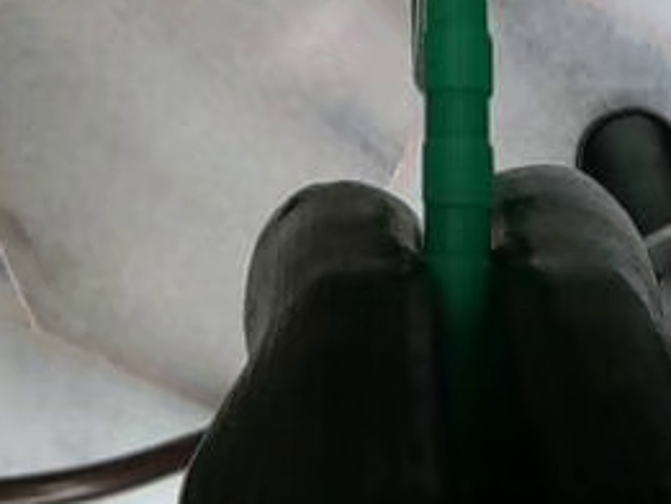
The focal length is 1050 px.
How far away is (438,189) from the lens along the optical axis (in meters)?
0.077

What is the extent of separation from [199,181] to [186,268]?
0.058 metres

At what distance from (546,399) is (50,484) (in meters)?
0.587

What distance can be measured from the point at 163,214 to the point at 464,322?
1.967 feet

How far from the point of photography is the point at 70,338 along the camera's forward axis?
2.285 feet

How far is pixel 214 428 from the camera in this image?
67 mm

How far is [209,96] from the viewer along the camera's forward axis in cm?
63.7

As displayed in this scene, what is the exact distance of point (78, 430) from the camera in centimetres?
71.5

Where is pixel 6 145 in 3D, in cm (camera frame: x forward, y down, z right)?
(66.9, -6.9, -21.1)

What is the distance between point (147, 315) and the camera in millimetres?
682

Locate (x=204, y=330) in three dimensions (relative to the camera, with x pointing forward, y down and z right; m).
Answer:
(0.678, 0.049, -0.083)

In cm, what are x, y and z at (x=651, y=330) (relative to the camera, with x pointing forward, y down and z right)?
(6.7, 0.5, 2.1)

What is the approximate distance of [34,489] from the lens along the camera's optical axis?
1.996 feet

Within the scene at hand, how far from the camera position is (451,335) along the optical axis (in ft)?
0.248

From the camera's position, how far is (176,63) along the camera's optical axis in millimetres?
635
